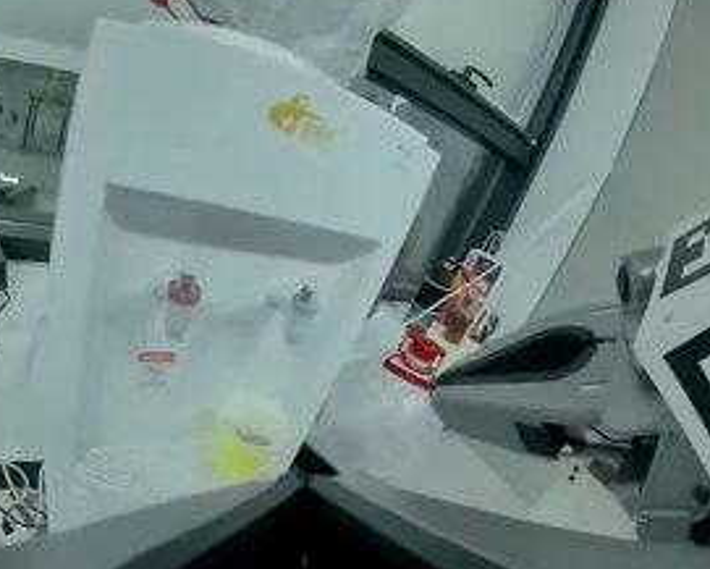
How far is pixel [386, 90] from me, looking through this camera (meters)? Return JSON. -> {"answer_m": 1.028}
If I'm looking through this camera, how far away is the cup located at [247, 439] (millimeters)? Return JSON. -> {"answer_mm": 393}
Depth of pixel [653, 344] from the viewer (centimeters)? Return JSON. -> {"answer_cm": 11.4}
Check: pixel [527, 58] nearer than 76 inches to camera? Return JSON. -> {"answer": true}
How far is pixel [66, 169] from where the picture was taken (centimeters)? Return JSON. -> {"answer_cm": 20.3}
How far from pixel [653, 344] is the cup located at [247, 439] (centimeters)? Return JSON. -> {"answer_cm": 37.8}
